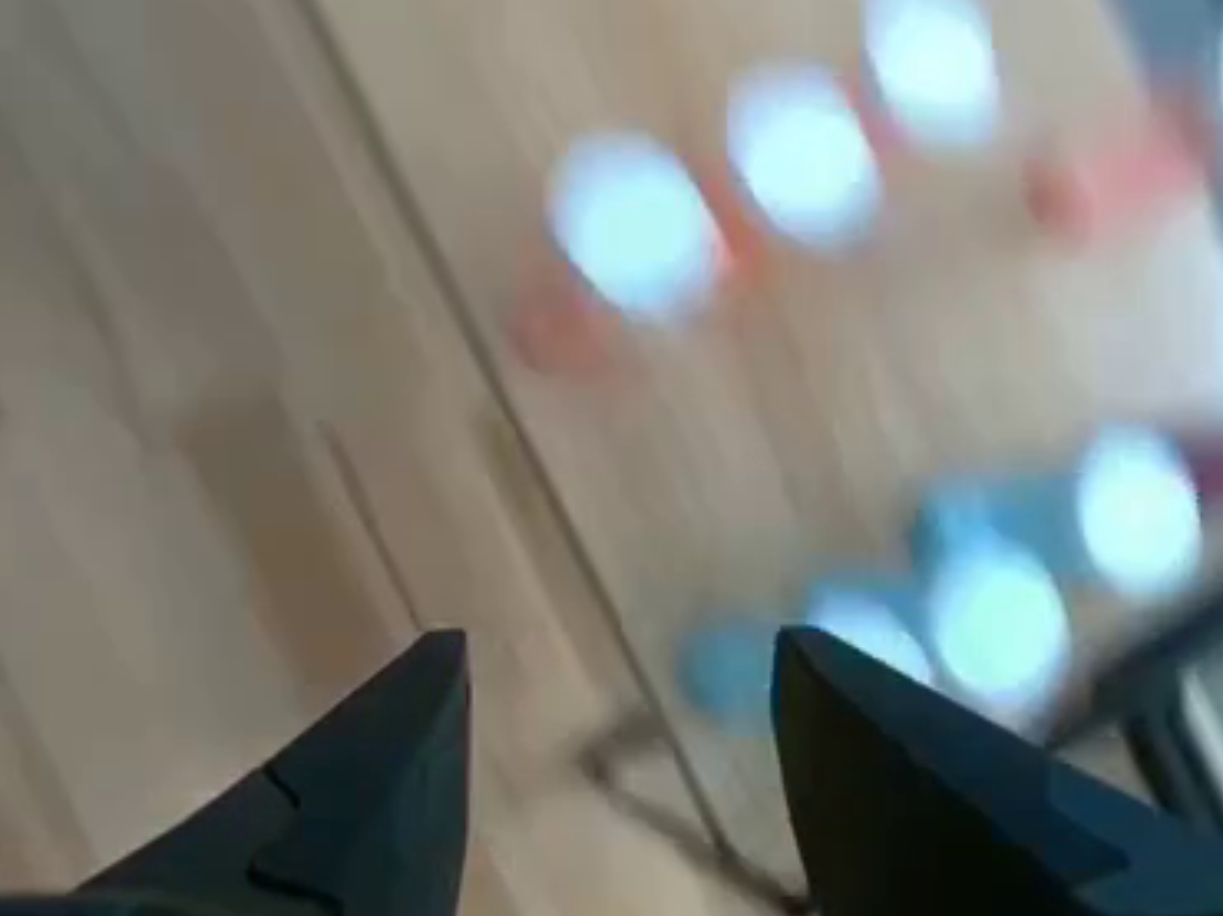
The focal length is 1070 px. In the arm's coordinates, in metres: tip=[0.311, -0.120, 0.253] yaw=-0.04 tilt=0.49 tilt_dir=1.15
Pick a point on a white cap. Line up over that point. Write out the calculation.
White cap: pixel (636, 233)
Spot straight below the gripper: (418, 607)
Gap right in the picture ≈ 0.017 m
Gap up in the picture ≈ 0.066 m
Picture right, in the arm's axes = (cos(yaw), sin(yaw)) = (cos(-0.04), sin(-0.04)) = (0.999, -0.040)
Picture up, in the arm's axes = (-sin(yaw), cos(yaw)) = (0.040, 0.999)
Move = gap right × picture right + gap up × picture up = 0.017 × (0.999, -0.040) + 0.066 × (0.040, 0.999) = (0.020, 0.065) m
Target = tip + move = (0.311, -0.120) + (0.020, 0.065) = (0.331, -0.055) m
Length of the move = √(0.020² + 0.065²) = 0.068 m
Lined up before moving (within 0.02 m)? 0.068 ≥ 0.02, so no
